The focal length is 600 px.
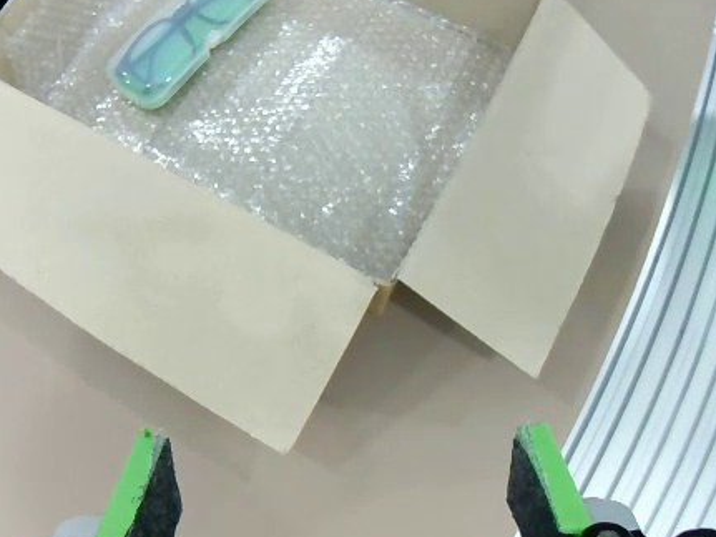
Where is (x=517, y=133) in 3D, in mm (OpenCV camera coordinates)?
(100, -84, 363)

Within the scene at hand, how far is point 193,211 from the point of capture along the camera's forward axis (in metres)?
0.35

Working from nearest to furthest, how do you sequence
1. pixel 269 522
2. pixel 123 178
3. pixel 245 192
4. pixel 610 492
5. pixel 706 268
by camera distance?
pixel 123 178
pixel 269 522
pixel 245 192
pixel 610 492
pixel 706 268

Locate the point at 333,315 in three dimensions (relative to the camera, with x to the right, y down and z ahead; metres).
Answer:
(-0.014, 0.027, 0.344)

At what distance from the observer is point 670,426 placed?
0.56 m

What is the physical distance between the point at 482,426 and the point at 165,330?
0.23 metres

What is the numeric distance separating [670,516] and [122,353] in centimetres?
55.1

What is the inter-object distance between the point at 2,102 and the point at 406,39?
0.32 meters

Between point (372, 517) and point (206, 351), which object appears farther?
point (372, 517)

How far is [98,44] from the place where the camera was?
1.526 ft

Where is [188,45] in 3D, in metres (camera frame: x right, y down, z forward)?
(-0.135, -0.181, 0.453)

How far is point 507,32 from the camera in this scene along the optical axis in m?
0.46

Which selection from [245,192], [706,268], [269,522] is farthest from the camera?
[706,268]

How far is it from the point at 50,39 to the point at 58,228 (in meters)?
0.18

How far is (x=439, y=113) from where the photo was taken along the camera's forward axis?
464 millimetres

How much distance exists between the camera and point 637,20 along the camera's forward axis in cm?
50.8

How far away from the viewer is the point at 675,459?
1.817 ft

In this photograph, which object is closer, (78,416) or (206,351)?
(206,351)

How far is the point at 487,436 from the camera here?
418mm

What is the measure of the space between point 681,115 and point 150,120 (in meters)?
0.47

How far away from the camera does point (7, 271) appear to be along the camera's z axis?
39.8cm

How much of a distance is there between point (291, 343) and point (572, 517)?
265 millimetres

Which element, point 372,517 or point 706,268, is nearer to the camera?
point 372,517
